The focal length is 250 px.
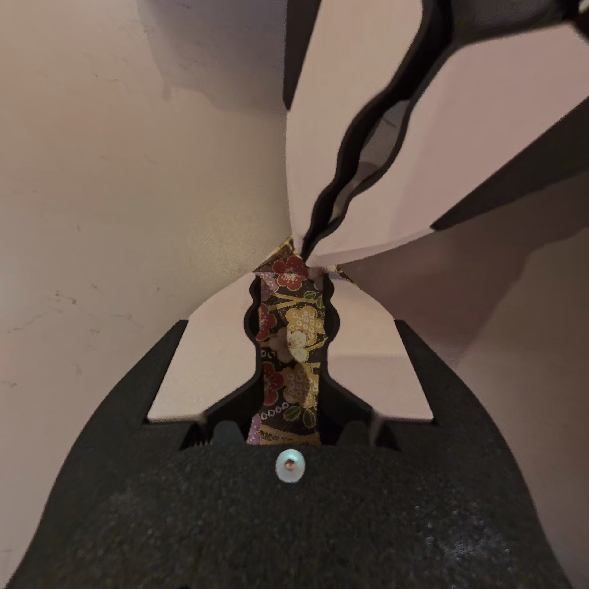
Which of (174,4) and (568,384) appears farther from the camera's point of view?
(174,4)

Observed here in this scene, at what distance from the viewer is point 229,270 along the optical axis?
148 millimetres

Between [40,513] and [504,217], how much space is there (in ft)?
1.03

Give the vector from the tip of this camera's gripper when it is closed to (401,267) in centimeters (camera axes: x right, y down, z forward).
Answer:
(6.5, -0.6, 0.5)

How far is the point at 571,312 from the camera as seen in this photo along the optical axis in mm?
144

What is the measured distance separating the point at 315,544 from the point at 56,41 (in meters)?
0.29

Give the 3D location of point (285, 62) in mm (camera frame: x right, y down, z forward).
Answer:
(-3, -69, 73)

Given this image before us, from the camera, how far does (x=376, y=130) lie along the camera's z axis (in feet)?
0.51

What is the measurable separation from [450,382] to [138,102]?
0.23 m

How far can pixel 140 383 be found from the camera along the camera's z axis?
69 mm

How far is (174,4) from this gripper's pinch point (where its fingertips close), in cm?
20.2

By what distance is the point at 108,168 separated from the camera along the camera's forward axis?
0.508 feet

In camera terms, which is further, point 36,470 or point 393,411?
point 36,470

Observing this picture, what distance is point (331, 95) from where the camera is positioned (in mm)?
71

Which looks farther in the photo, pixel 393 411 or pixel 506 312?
pixel 506 312

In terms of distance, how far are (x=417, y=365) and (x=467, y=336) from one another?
0.305 feet

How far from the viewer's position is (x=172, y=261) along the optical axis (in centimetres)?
14.9

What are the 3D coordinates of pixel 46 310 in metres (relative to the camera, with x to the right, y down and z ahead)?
(-0.146, 0.010, 0.146)

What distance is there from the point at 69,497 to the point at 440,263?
0.572ft

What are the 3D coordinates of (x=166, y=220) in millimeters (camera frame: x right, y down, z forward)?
(-79, -45, 152)

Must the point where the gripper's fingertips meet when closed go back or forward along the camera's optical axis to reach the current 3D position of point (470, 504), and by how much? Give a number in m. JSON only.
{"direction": "back", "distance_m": 0.099}

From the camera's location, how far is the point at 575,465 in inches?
5.31

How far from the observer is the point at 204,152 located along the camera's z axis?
156 mm

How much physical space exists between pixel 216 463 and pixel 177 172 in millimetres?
163

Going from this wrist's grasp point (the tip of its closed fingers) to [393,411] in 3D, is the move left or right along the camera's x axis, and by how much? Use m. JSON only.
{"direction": "right", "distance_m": 0.026}

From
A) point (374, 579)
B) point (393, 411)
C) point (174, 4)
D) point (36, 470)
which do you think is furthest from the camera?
point (174, 4)

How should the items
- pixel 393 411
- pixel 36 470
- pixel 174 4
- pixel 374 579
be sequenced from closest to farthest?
1. pixel 374 579
2. pixel 393 411
3. pixel 36 470
4. pixel 174 4
